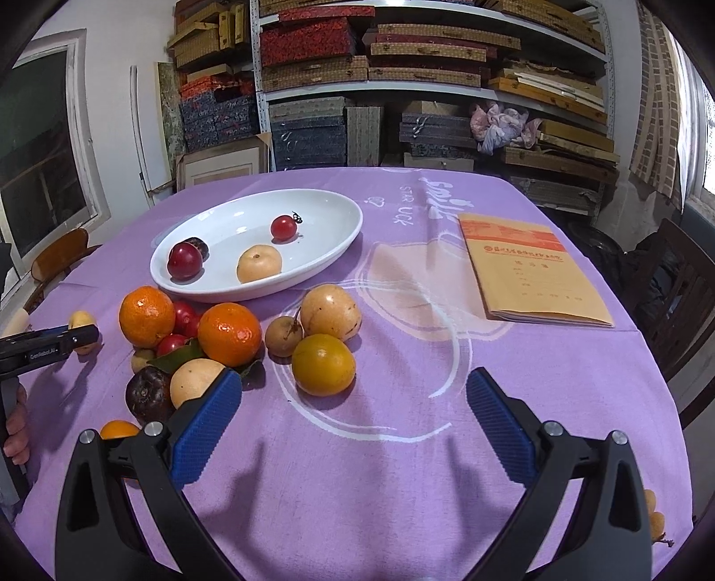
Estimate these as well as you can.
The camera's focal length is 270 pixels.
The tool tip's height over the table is 4 cm.
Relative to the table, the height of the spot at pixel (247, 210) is 2 cm.
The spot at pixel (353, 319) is 3 cm above the table.
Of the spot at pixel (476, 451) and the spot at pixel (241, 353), the spot at pixel (476, 451) is lower.
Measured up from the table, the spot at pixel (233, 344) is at 3 cm.
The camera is 15 cm above the table.
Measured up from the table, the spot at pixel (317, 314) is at 3 cm.
